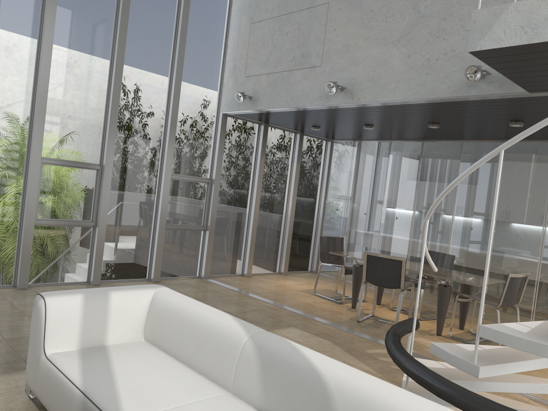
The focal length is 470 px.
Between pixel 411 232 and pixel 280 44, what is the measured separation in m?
3.80

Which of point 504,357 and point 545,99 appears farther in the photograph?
point 545,99

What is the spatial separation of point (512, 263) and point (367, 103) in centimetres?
340

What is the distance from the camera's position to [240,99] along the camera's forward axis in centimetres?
701

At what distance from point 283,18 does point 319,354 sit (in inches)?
213

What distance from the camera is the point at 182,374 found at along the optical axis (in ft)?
9.26

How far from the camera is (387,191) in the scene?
851cm

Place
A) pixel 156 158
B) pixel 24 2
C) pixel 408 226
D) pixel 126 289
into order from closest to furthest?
pixel 126 289 → pixel 24 2 → pixel 156 158 → pixel 408 226

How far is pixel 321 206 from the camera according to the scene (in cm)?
954

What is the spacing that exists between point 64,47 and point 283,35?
2.88 m

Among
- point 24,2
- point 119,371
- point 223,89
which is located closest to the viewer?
point 119,371

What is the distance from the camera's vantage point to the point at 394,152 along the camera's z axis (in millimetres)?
8453

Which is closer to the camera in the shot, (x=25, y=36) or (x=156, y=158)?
(x=25, y=36)

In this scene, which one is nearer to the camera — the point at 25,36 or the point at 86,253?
the point at 25,36

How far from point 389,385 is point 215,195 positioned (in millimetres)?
5756

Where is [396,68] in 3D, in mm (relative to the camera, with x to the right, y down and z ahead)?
(1373, -1529, 5307)

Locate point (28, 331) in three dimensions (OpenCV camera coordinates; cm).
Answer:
(-225, 115, 434)

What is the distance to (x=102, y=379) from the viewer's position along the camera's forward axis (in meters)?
2.64

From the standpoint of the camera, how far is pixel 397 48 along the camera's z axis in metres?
5.32

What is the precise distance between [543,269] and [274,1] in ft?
17.6

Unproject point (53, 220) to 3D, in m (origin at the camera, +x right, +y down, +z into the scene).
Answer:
(-2.81, 0.19, 6.06)

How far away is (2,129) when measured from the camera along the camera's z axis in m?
5.56

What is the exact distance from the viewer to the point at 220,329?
2.87m
